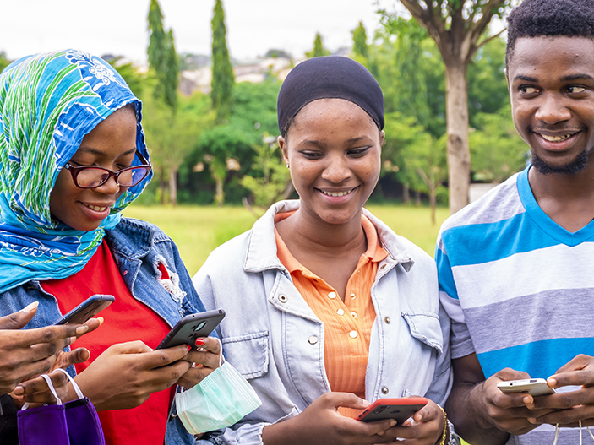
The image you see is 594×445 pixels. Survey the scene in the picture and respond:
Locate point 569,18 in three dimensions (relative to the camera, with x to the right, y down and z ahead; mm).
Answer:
(916, -687, 2596)

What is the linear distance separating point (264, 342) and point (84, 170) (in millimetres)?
954

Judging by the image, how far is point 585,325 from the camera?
2619 millimetres

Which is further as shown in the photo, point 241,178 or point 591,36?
point 241,178

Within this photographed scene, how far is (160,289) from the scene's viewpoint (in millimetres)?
2584

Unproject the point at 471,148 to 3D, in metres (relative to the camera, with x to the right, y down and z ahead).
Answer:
(7.56, -3.23, 33.13)

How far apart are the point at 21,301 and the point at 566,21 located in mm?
2015

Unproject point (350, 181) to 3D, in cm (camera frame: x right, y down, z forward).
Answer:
(20, -15, 287)

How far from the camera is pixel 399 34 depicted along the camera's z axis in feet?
32.1

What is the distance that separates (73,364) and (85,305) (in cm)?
33

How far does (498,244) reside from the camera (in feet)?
9.17

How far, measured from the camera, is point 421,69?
4104 cm

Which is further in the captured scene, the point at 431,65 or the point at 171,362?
the point at 431,65

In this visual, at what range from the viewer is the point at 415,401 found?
2.38 meters

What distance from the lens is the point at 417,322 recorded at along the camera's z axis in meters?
2.86

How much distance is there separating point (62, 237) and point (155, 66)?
35.1 metres

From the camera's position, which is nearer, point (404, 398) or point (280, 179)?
point (404, 398)

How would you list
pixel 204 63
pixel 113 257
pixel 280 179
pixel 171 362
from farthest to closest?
pixel 204 63 → pixel 280 179 → pixel 113 257 → pixel 171 362

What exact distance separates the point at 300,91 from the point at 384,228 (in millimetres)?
669

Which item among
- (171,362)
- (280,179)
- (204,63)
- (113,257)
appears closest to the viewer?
(171,362)

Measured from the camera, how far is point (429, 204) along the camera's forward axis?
144ft

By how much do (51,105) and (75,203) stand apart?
32 cm

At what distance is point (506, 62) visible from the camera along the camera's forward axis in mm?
2936
